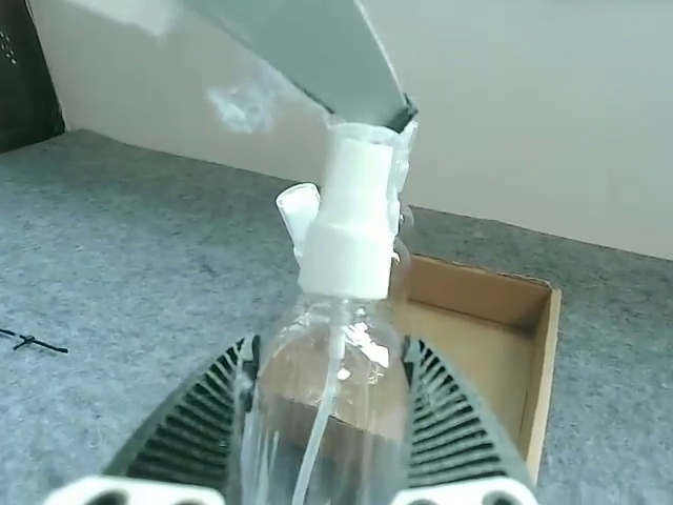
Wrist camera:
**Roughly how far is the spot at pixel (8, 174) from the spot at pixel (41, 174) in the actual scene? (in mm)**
39 mm

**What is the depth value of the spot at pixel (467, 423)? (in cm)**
8.9 cm

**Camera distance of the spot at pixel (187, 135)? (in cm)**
60.2 cm

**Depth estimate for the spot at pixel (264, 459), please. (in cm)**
10.6 cm

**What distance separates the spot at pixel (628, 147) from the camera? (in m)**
0.392 m

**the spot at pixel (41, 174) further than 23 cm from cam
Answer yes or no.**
yes

